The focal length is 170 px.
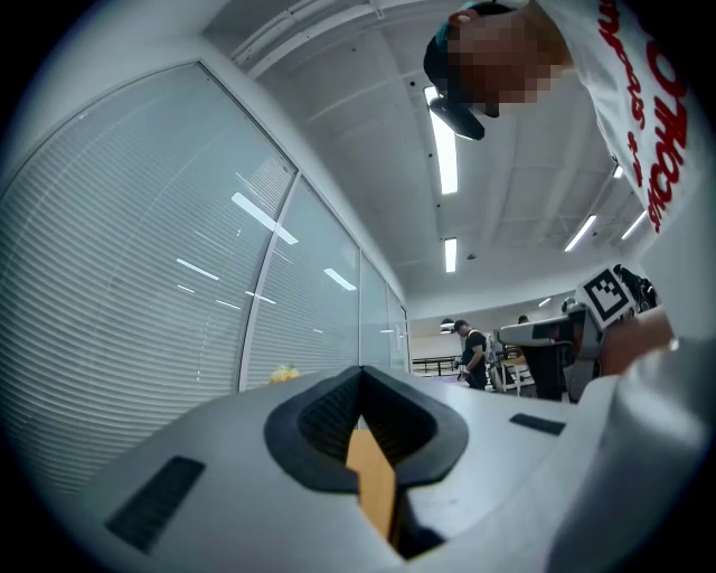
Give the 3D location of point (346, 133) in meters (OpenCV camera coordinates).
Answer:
(-0.130, -1.875, 1.656)

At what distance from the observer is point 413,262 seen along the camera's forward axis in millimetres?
3853

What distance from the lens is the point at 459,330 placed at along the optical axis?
203.8 centimetres

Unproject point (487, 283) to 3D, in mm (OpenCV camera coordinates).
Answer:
(3256, -57, 3607)

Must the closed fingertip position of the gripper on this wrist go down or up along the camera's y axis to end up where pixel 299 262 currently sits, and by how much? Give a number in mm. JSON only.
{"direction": "up", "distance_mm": 195}

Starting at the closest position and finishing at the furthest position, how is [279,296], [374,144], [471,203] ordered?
[279,296] < [374,144] < [471,203]

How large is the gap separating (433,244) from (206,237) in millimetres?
3876

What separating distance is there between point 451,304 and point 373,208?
2990 millimetres

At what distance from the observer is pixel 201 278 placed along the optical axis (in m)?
0.48

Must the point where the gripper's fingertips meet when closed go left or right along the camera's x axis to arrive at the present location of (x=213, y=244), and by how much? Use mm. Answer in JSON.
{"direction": "left", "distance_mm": 566}

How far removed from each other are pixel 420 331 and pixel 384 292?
11.693 ft

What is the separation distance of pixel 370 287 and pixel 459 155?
2.31m

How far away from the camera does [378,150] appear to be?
6.220ft

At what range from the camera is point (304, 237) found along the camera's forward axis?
1067 millimetres

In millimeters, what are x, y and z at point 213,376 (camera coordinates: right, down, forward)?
(-503, 318, 442)

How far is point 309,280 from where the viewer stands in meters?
1.04

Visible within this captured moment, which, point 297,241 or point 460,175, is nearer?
point 297,241

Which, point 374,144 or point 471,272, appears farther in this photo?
point 471,272

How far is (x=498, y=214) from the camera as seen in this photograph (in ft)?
8.76

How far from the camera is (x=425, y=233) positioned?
325.0cm

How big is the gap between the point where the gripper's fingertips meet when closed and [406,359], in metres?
3.64

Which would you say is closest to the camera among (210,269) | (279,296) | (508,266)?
(210,269)

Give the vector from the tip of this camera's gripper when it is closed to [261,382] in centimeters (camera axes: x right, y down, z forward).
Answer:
(-41.8, 36.0, 50.0)

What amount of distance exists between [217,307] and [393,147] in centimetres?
254.7

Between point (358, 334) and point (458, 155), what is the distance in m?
2.76

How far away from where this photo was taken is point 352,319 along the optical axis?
57.82 inches

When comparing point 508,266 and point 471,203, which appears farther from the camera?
point 508,266
